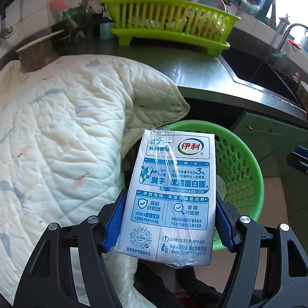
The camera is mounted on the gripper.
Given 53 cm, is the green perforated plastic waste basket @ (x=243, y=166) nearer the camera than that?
Yes
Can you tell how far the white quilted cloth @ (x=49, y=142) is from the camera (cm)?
18.0
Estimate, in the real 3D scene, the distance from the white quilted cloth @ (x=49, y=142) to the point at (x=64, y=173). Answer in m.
0.062
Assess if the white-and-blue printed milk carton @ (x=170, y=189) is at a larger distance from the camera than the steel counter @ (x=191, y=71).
No
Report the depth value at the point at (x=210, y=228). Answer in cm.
8.1
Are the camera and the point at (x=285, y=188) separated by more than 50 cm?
Yes
